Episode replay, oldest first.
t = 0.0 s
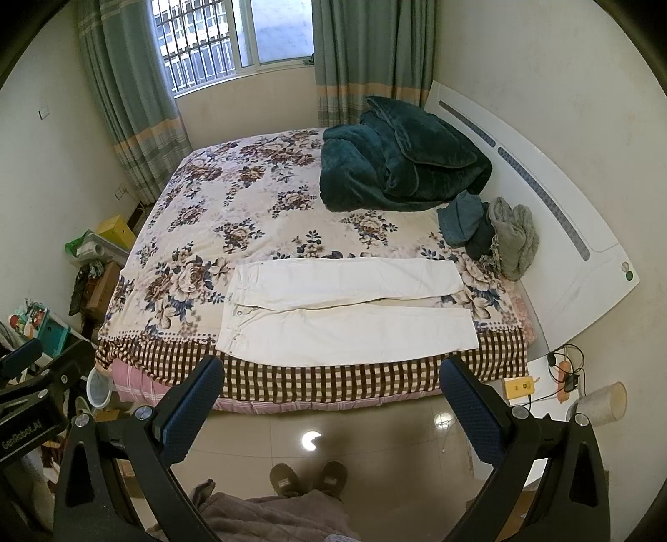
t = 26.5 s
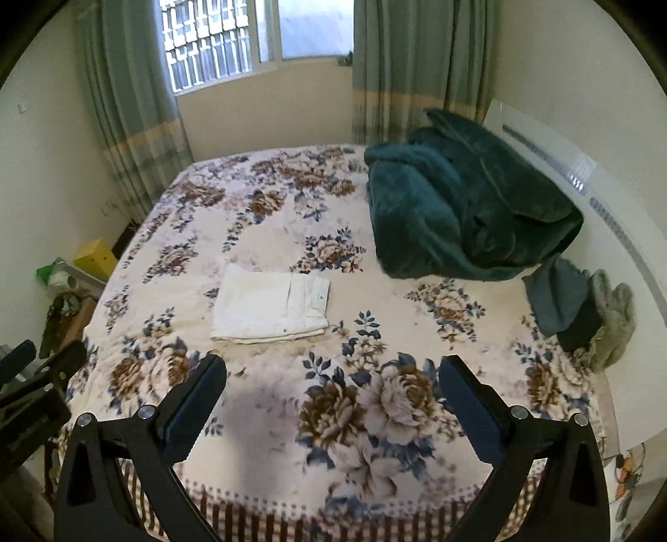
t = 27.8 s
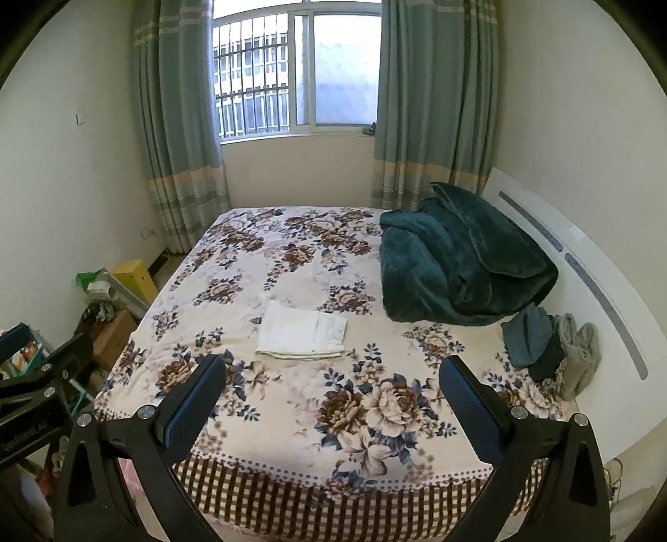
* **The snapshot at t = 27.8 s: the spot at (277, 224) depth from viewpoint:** 150 cm
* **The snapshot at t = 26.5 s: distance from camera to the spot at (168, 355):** 55 cm
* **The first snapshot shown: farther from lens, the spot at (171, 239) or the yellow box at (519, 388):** the spot at (171, 239)
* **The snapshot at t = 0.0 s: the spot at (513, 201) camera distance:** 100 cm
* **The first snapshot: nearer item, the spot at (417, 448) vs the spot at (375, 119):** the spot at (417, 448)
